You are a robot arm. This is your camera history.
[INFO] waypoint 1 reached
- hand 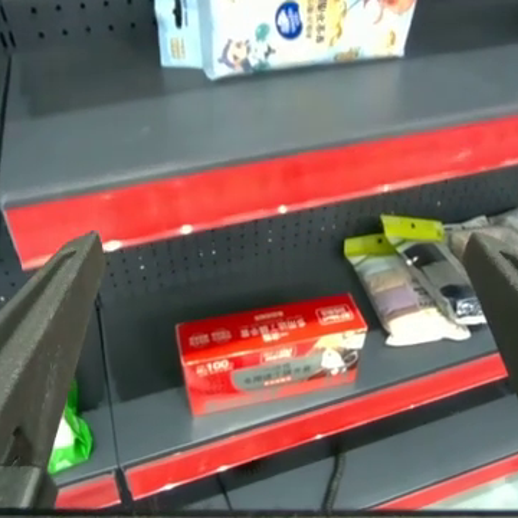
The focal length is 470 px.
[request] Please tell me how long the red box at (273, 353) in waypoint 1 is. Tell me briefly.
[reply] 23.6 cm, roughly.
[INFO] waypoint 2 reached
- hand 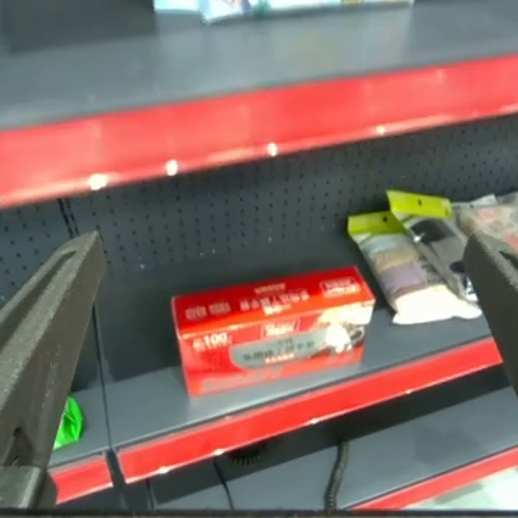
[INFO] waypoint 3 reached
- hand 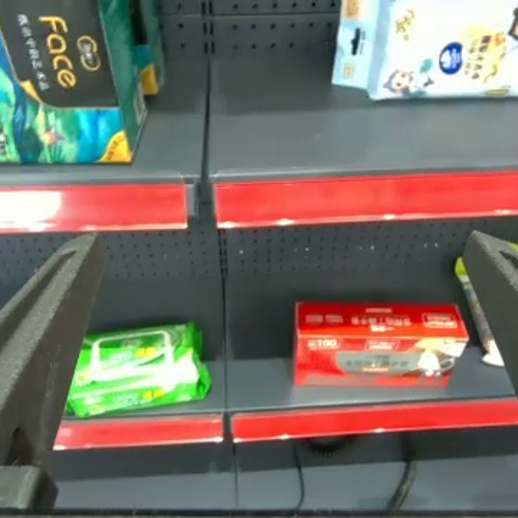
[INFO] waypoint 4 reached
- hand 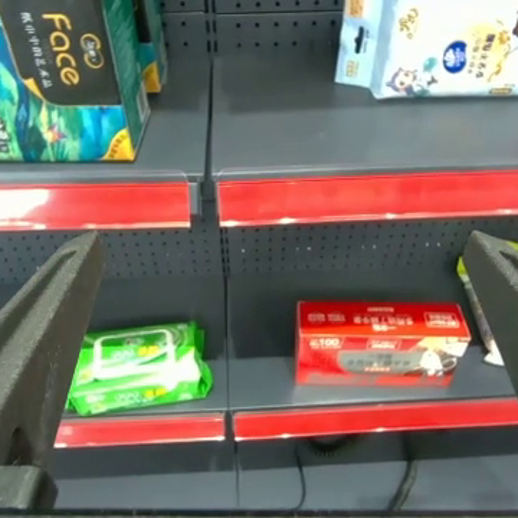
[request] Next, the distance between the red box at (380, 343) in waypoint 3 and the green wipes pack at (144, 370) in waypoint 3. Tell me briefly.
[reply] Best guess: 33.9 cm.
